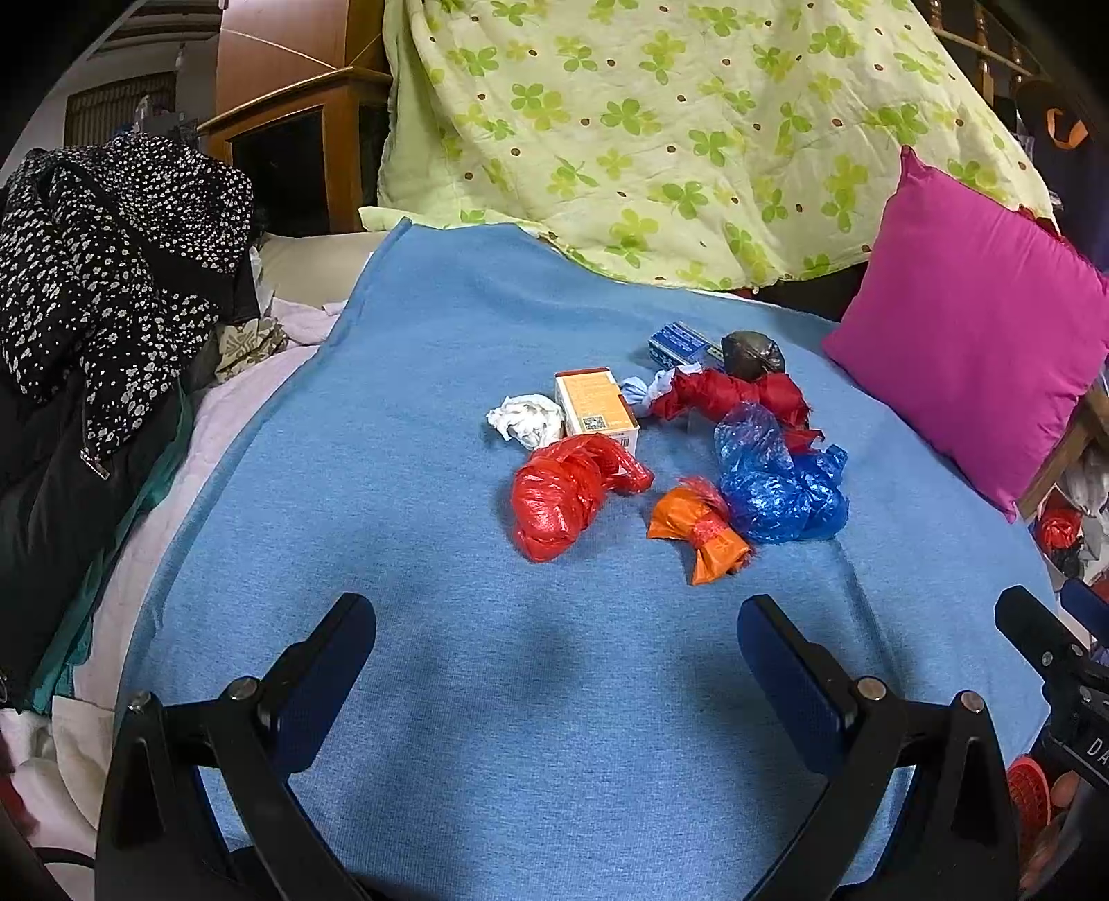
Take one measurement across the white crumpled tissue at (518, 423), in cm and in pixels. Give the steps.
Real span: about 5.3 cm
Endpoints: (493, 427), (563, 418)
Span in pixels = sqrt((563 - 493)^2 + (427 - 418)^2) = 71 px
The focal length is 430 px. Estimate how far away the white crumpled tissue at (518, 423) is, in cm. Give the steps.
Distance = focal length * real span / span in pixels = 430 * 5.3 / 71 = 32.1 cm
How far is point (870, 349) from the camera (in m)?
0.442
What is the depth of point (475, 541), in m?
0.275
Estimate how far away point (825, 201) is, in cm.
57.2
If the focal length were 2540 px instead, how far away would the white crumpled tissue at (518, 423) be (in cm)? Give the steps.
Distance = focal length * real span / span in pixels = 2540 * 5.3 / 71 = 189.6 cm
